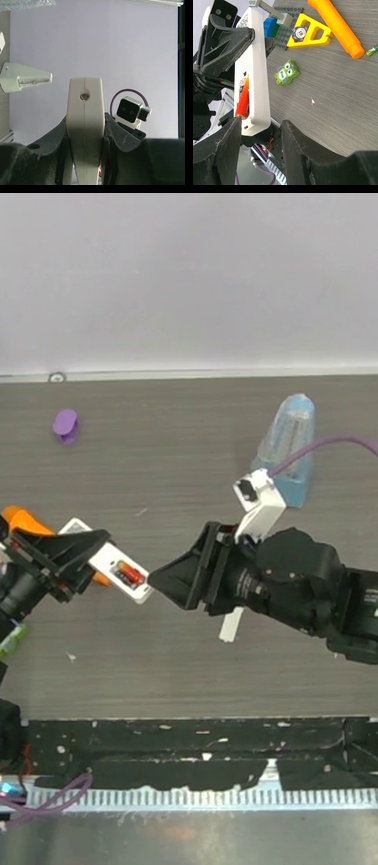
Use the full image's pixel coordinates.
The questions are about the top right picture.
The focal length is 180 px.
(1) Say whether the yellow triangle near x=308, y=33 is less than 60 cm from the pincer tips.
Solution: yes
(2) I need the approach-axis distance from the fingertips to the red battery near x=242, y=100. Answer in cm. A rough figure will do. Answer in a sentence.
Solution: The approach depth from the fingertips to the red battery near x=242, y=100 is about 2 cm.
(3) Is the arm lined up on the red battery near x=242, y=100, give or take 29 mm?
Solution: yes
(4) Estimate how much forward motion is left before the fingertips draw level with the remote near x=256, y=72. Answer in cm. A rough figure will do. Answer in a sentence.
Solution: Projected onto the approach axis, the distance from the fingertips to the remote near x=256, y=72 comes to 5 cm.
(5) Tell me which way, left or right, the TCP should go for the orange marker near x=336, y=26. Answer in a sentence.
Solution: Aligning the TCP with the orange marker near x=336, y=26 requires a shift to the right.
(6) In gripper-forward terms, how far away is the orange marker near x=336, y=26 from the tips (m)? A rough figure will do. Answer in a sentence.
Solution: The forward offset of the orange marker near x=336, y=26 from the gripper's fingertips along the approach axis is 0.30 m.
